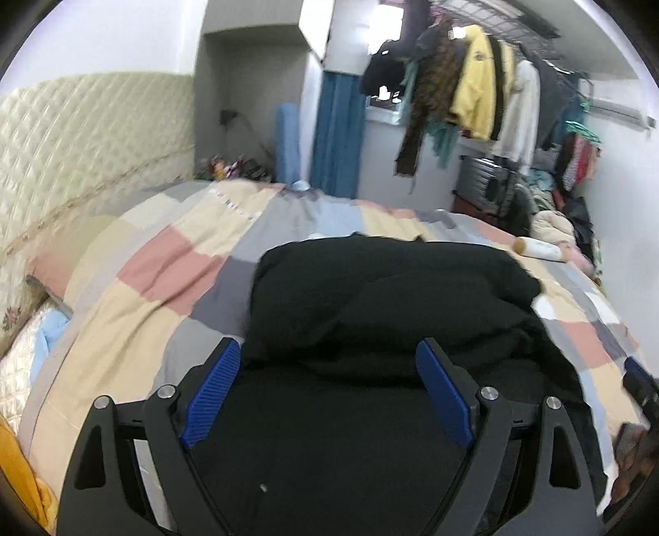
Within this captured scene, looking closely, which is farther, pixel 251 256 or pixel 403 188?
pixel 403 188

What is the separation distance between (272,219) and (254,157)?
0.833 meters

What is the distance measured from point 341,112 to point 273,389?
204.7 centimetres

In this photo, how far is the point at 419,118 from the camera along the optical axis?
3.803 ft

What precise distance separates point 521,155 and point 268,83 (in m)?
1.488

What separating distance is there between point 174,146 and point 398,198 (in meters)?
1.956

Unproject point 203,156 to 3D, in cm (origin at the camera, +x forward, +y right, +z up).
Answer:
(104.9, -60.2, 56.6)

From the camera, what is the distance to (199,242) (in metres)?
0.514

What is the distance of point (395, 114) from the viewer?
69.71 inches

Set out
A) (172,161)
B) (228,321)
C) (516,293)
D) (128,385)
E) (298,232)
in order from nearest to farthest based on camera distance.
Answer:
1. (128,385)
2. (516,293)
3. (228,321)
4. (298,232)
5. (172,161)

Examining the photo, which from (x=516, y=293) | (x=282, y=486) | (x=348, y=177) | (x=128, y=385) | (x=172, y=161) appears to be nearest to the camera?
(x=282, y=486)

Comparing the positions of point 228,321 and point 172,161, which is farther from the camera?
point 172,161

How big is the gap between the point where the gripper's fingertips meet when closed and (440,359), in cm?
6.1

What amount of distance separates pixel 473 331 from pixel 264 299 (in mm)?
245

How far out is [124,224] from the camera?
425 millimetres

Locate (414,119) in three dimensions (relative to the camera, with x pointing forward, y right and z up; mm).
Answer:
(1172, 493, 848)

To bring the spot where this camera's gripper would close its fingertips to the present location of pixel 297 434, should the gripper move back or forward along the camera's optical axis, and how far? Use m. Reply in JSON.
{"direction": "forward", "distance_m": 0.085}

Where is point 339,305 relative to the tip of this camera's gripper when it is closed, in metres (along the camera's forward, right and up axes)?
(0.135, 0.014, -0.001)

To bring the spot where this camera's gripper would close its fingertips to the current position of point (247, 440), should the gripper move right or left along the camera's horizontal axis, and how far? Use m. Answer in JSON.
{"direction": "left", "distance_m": 0.077}

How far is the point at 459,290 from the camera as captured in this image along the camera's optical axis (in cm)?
26.8

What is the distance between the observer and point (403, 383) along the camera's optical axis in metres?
0.269

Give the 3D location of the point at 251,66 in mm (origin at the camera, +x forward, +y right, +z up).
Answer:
(1003, -407, 1119)

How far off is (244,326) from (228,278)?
12.8cm

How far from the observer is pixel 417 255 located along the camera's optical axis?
29.9 cm

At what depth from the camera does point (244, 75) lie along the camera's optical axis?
1034mm

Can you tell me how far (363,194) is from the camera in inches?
87.89
